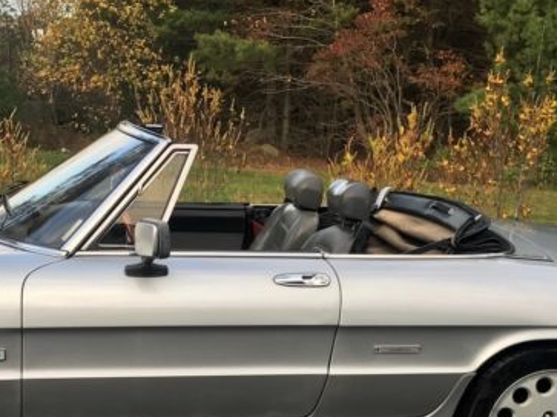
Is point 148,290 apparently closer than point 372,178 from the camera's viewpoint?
Yes

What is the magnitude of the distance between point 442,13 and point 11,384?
22.5 meters

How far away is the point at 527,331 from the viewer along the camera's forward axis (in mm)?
3670

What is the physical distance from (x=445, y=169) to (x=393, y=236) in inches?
229

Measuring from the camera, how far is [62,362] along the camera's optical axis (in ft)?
10.9

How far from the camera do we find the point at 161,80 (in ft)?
85.6

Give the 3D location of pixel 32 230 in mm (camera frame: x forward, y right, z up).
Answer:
(3661, -882, -80)

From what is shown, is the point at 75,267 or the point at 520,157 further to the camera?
the point at 520,157

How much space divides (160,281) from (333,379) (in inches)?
26.7

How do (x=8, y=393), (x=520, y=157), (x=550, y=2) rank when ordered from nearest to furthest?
1. (x=8, y=393)
2. (x=520, y=157)
3. (x=550, y=2)

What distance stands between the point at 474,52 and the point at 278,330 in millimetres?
22509

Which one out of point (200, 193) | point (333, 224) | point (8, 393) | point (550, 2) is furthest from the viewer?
point (550, 2)

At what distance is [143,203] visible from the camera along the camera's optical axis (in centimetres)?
367

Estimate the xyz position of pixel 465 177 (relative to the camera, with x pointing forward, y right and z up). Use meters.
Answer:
(10.51, 1.85, 0.32)

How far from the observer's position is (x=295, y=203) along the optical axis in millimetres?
4340

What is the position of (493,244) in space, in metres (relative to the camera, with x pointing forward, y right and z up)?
(4.03, 0.81, -0.14)

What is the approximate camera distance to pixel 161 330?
133 inches

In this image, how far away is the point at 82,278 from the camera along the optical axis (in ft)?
11.1

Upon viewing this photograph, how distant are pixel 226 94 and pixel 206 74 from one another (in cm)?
224

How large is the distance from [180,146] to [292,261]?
0.58 meters

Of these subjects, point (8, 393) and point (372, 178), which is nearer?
point (8, 393)

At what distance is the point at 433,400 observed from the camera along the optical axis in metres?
3.65

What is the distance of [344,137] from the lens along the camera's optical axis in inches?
1044
